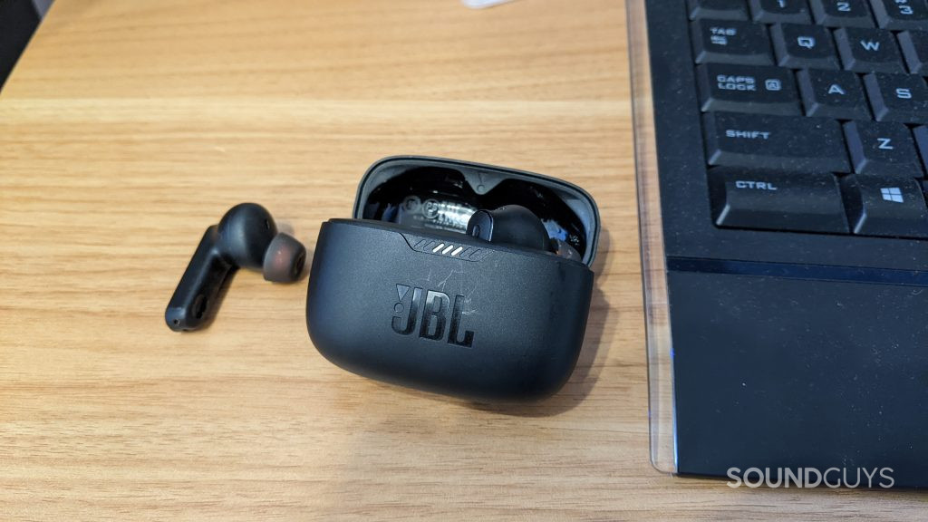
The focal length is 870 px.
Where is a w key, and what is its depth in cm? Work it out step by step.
Pixel: (868, 50)
Edge pixels: (835, 38), (901, 62)
Size in the image = sqrt((901 - 835)^2 + (62 - 38)^2) = 70 px
True size ≈ 1.9 cm
Distance = focal length * true size / size in the image = 870 * 1.9 / 70 = 23.6 cm
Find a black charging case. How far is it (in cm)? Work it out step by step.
Pixel: (454, 282)
Edge pixels: (312, 273), (590, 290)
Size in the image = sqrt((590 - 312)^2 + (290 - 273)^2) = 279 px
True size ≈ 6.0 cm
Distance = focal length * true size / size in the image = 870 * 6.0 / 279 = 18.7 cm
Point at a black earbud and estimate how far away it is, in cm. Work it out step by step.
Pixel: (229, 256)
Edge pixels: (164, 314), (275, 229)
Size in the image = sqrt((275 - 164)^2 + (314 - 229)^2) = 140 px
True size ≈ 3.5 cm
Distance = focal length * true size / size in the image = 870 * 3.5 / 140 = 21.8 cm
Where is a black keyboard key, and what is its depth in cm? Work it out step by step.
Pixel: (775, 142)
Edge pixels: (706, 135), (844, 148)
Size in the image = sqrt((844 - 706)^2 + (148 - 135)^2) = 139 px
True size ≈ 3.5 cm
Distance = focal length * true size / size in the image = 870 * 3.5 / 139 = 21.9 cm
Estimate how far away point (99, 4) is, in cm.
27.7
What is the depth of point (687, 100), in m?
0.231
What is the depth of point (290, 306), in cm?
21.7
